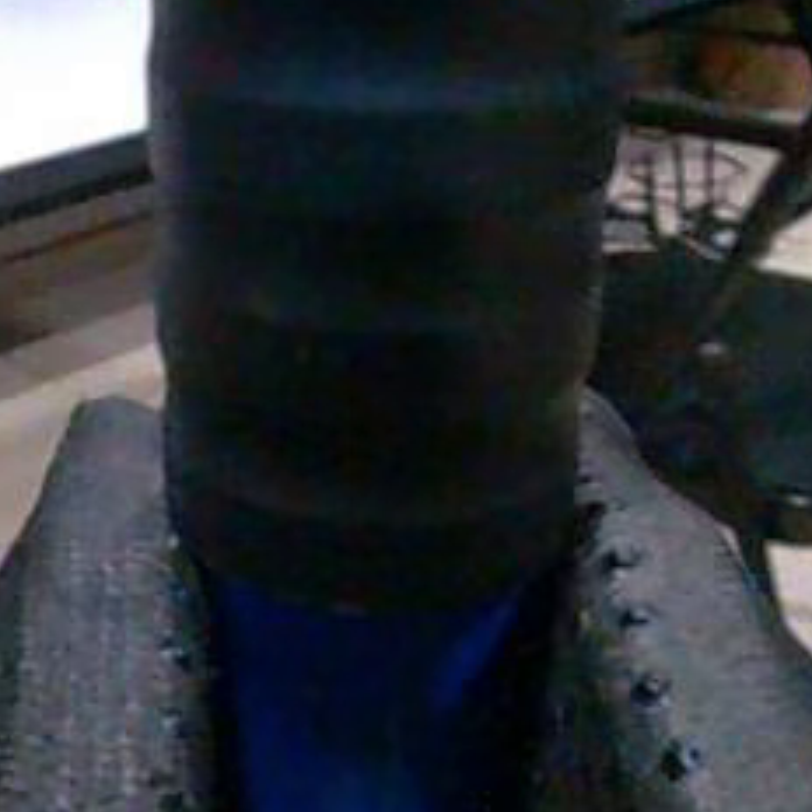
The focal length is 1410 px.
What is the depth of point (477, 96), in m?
0.062
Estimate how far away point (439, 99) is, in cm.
6.1
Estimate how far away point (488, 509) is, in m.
0.068
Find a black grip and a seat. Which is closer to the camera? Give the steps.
Black grip: pixel (351, 124), depth ≈ 6.1 cm
Seat: pixel (810, 414), depth ≈ 93.5 cm
Depths: 6.1 < 93.5
Closer to the camera: black grip
